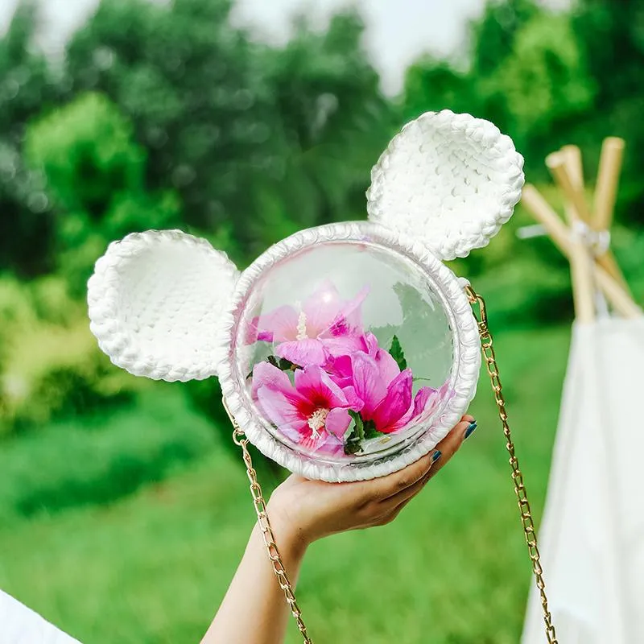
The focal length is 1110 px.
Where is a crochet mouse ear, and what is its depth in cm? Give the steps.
Position in the image: (162, 304)
Opposite edges: (152, 230), (170, 380)
Size in the image = √((170 - 152)² + (380 - 230)²) = 151 px
Physical size ≈ 11.3 cm
Depth = focal length × physical size / size in the image = 1110 × 11.3 / 151 = 83.1 cm
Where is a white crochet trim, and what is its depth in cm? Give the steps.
Position in the image: (456, 323)
Opposite edges: (241, 427), (460, 284)
Size in the image = √((460 - 241)² + (427 - 284)²) = 262 px
Physical size ≈ 19.1 cm
Depth = focal length × physical size / size in the image = 1110 × 19.1 / 262 = 80.9 cm
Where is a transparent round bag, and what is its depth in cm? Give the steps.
Position in the image: (330, 311)
Opposite edges: (130, 372), (510, 214)
Size in the image = √((510 - 130)² + (372 - 214)²) = 412 px
Physical size ≈ 29.8 cm
Depth = focal length × physical size / size in the image = 1110 × 29.8 / 412 = 80.3 cm
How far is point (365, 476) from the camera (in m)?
0.806
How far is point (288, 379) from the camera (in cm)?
77.4
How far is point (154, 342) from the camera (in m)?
0.830
